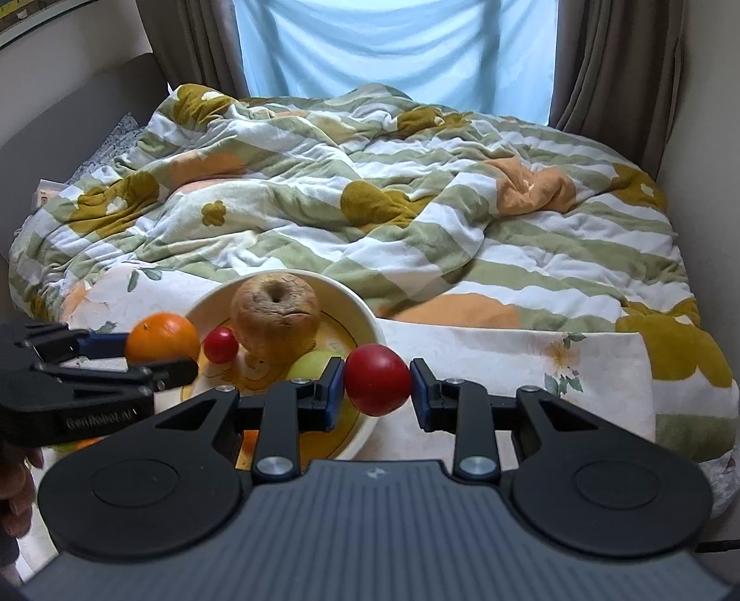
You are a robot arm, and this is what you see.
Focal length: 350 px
[request] If a label said the wrinkled brown apple at <276, 314> is shorter than the red tomato at <376, 376>, would the label be inaccurate?
[reply] Yes
[request] Rebuilding this photo as paper cutout layers, should the wrinkled brown apple at <276, 314> be placed in front of the red tomato at <376, 376>?
[reply] No
[request] A gripper starting at the camera moves straight at a fixed speed. Which of the wrinkled brown apple at <276, 314> or the red tomato at <376, 376> takes less time to reach?
[reply] The red tomato
